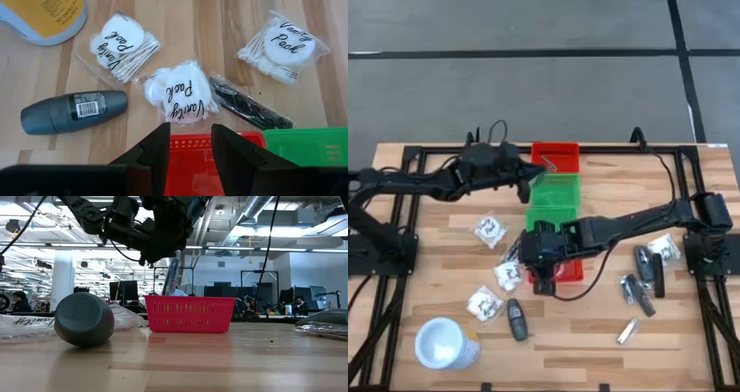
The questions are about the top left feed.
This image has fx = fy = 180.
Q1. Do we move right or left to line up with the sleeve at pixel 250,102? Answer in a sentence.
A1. The side of the gripper that the sleeve at pixel 250,102 is on is the right.

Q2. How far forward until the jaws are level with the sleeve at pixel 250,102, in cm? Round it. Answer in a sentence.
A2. In the pointing direction, the distance still to close between the jaws and the sleeve at pixel 250,102 is 12 cm.

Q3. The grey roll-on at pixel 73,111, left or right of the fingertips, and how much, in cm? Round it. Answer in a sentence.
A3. Measured left/right from the fingertips, the grey roll-on at pixel 73,111 sits 12 cm left.

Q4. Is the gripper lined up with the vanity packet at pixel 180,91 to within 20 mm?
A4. yes

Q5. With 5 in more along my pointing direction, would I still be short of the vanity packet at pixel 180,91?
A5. no

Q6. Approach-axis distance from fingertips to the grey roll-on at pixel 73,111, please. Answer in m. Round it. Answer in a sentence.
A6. The grey roll-on at pixel 73,111 lies ahead of the gripper tips, along the gripper axis, by 0.08 m.

